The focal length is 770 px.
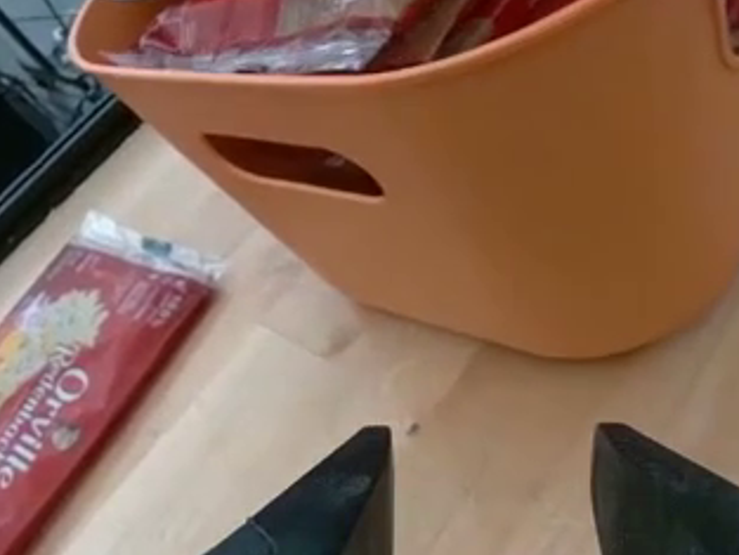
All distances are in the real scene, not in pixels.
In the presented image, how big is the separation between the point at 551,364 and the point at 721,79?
0.10 meters

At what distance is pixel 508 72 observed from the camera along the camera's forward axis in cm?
12.9

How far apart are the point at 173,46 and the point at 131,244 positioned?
0.16 m

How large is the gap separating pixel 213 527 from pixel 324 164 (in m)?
0.13

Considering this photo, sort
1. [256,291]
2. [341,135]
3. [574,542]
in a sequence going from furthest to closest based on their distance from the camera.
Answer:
[256,291]
[574,542]
[341,135]

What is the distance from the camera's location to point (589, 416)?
0.21 meters

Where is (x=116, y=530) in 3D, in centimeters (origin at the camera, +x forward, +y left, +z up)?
(26.5, 8.7, -8.8)

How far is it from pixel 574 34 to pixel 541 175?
32mm

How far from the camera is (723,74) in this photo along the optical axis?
15.2 cm

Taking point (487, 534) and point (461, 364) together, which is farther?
point (461, 364)

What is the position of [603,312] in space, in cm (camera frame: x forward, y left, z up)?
(19.4, -6.1, -0.9)

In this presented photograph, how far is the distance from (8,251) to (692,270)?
14.79 inches

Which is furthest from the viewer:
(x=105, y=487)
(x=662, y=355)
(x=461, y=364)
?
(x=105, y=487)

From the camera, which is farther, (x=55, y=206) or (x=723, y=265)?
(x=55, y=206)

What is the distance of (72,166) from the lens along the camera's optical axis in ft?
1.49

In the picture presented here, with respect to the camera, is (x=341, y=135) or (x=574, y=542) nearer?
(x=341, y=135)

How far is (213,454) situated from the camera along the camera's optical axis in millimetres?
266

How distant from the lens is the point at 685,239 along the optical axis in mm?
180

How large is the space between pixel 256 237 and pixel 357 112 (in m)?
0.20

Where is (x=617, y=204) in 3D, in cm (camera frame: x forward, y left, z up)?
(16.2, -5.3, 1.6)

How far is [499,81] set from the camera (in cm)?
13.1

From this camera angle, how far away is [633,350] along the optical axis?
214 mm

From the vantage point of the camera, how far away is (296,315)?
29.4cm
